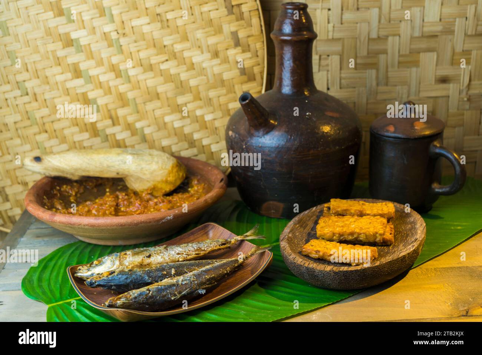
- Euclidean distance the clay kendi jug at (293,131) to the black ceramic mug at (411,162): 15.1 cm
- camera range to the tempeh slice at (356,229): 83.2 cm
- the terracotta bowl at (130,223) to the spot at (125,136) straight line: 21.1 cm
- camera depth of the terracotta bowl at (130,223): 87.0 cm
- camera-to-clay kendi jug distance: 89.7 cm
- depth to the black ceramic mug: 91.8 cm
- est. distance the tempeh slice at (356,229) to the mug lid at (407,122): 16.7 cm
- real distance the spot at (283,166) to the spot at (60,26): 35.2 cm
